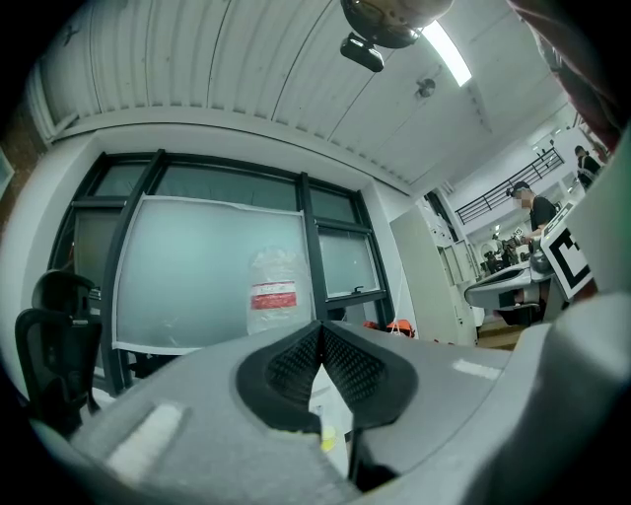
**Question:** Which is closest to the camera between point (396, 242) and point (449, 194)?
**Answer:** point (396, 242)

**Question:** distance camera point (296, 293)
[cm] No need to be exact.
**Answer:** 57

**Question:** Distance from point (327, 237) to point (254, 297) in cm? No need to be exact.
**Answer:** 118

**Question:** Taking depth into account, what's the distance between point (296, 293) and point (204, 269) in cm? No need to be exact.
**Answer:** 85

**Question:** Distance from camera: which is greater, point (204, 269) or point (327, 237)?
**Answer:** point (327, 237)

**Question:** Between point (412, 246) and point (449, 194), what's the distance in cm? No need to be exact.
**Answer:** 785

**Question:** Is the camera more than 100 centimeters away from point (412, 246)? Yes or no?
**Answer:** Yes.

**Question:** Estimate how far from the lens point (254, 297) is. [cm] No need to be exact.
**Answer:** 55

